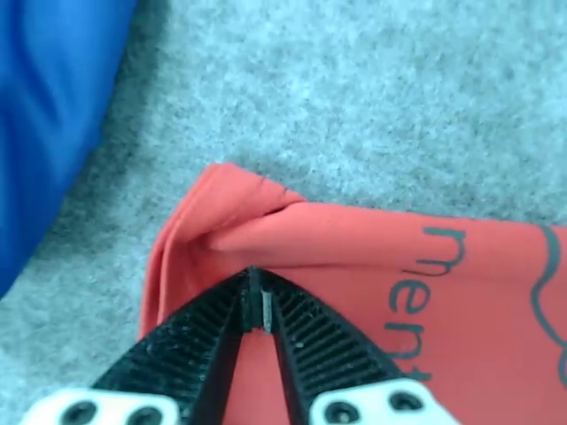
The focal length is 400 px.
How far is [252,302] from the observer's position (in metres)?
0.115

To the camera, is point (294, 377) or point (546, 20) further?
point (546, 20)

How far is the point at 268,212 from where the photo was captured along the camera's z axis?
0.112m

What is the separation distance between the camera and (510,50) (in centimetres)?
11.0

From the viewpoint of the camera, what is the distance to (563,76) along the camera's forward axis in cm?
11.2

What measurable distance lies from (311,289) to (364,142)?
46 millimetres

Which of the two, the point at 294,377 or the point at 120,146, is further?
the point at 120,146

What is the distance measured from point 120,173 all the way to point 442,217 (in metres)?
0.091

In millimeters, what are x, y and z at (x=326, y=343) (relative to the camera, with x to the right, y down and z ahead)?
(12, 31, 92)

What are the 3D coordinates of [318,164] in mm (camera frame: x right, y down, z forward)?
(13, -13, 114)

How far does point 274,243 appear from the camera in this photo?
113 millimetres

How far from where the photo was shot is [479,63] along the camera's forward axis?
0.363 feet

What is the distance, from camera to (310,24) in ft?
0.349

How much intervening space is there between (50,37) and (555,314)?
0.500 feet

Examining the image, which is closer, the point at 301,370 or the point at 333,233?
the point at 301,370

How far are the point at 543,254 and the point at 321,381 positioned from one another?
77 millimetres

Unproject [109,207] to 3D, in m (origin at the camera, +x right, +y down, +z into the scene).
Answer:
(-0.046, 0.000, 0.114)

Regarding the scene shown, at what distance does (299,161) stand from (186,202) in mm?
34

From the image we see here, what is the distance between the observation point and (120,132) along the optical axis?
0.360 feet

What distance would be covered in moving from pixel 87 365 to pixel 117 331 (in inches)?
0.58

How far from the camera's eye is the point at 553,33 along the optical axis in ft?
0.361
